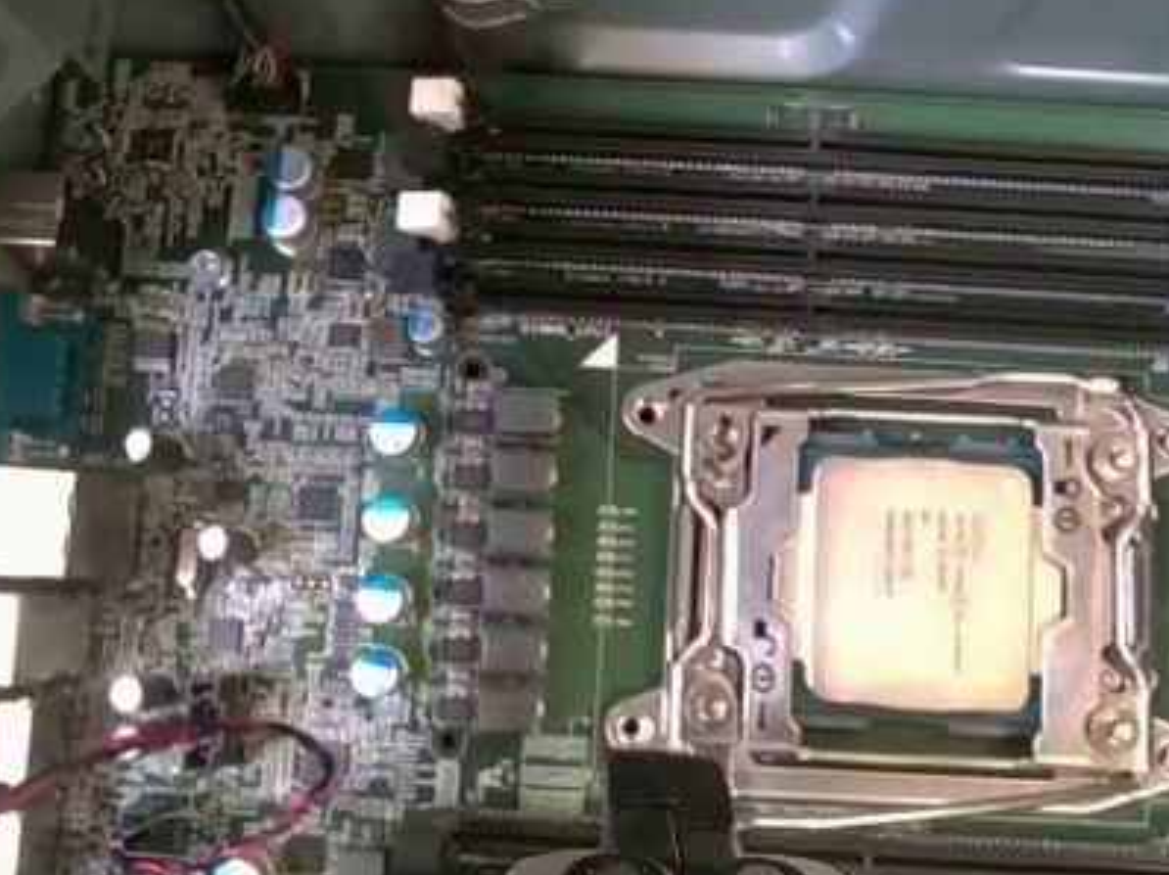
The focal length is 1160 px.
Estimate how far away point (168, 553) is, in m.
0.20
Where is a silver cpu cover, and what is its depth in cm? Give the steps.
Location: (870, 565)
Edges: (670, 588), (1145, 607)
Apparent size = √((1145 - 670)² + (607 - 588)²) = 475 px
Actual size ≈ 8.1 cm
Depth = focal length · actual size / apparent size = 1160 · 8.1 / 475 = 19.8 cm
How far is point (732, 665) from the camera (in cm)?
19.7
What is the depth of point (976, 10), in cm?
18.7
